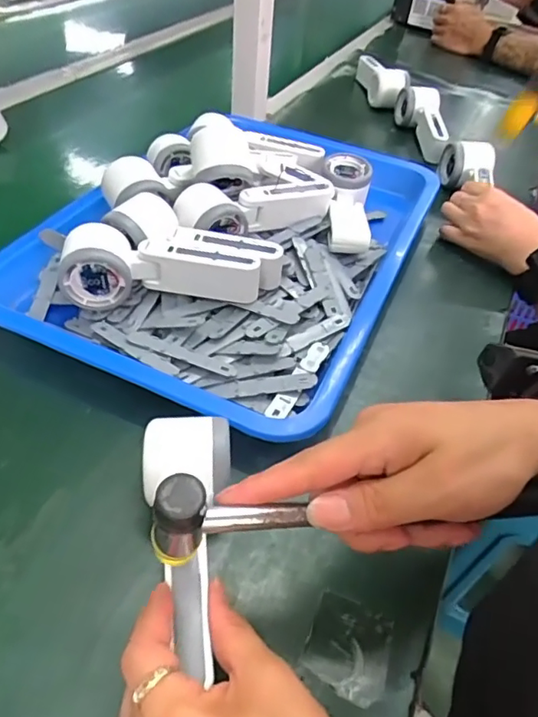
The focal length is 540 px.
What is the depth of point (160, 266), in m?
0.440
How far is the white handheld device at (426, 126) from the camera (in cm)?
78.3
